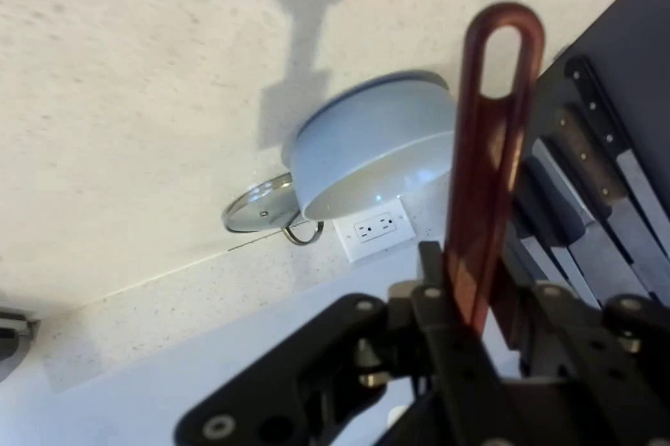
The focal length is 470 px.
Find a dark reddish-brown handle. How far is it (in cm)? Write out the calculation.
Position in the image: (491, 123)
Endpoints: (453, 160), (516, 171)
Apparent span = √((516 - 453)² + (171 - 160)²) = 64 px
True span ≈ 1.7 cm
Depth = focal length × true span / apparent span = 470 × 1.7 / 64 = 12.5 cm
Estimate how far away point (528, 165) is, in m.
0.611
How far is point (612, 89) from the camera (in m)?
0.452
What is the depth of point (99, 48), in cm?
21.6
